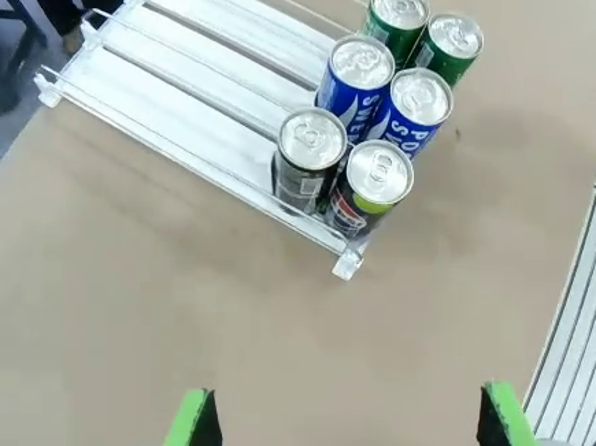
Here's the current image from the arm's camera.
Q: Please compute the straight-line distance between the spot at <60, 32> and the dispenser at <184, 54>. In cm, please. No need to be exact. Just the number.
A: 114
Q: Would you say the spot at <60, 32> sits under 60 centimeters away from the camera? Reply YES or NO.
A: NO
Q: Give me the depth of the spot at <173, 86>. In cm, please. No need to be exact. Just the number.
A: 49
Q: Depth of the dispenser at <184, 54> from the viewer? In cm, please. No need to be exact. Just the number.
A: 51
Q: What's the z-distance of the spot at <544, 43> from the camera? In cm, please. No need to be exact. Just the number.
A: 59
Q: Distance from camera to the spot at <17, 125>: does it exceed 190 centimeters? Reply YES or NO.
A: NO
